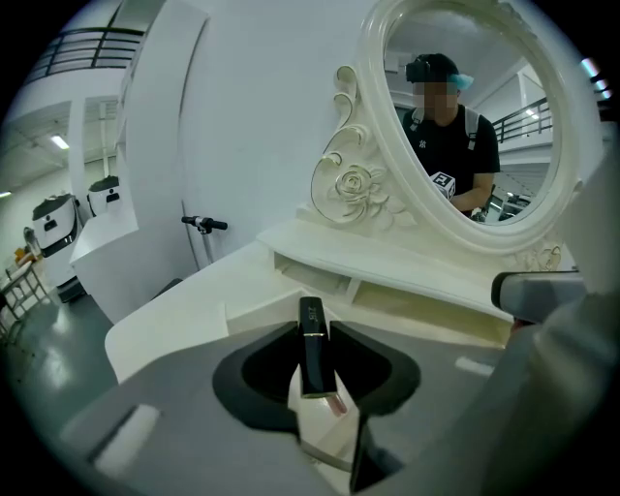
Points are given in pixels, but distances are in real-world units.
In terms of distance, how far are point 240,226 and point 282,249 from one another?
31.9 cm

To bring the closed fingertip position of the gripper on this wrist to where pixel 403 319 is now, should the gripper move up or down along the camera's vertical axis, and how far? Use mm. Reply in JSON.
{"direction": "down", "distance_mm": 69}

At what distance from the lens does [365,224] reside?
27.3cm

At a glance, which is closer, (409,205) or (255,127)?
(409,205)

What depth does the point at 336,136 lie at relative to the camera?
0.221m

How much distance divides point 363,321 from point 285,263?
179 mm

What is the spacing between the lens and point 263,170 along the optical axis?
1.119 feet

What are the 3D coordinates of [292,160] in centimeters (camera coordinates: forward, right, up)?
(30.0, -4.4, 20.2)

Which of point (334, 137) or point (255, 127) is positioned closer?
point (334, 137)

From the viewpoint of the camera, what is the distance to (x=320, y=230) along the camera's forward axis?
0.288m

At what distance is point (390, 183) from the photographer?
224 millimetres

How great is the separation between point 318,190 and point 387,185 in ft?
0.420

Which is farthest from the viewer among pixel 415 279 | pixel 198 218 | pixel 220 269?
pixel 198 218

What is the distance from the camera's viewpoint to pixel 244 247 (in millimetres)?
359

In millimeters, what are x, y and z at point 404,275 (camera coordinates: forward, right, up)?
(178, 126, -36)

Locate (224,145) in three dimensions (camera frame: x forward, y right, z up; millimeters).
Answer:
(361, -273, 325)

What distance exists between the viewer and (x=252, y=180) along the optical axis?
0.369 meters

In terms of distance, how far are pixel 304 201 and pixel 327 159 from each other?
10.6 centimetres

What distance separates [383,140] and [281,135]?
0.228 m

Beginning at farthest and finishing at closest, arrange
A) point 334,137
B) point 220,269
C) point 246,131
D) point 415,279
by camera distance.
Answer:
point 246,131
point 220,269
point 334,137
point 415,279

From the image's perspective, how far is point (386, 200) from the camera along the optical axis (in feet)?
0.787

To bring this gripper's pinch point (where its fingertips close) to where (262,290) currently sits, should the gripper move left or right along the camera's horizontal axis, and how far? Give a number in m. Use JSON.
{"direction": "left", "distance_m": 0.096}

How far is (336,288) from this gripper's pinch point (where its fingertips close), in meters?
0.153

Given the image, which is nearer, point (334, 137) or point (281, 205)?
point (334, 137)

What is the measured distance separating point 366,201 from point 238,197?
0.369 meters

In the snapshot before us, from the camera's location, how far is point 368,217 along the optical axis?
0.869ft

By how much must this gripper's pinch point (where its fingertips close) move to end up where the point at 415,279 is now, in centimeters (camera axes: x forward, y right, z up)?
(6.2, 13.2, 1.3)
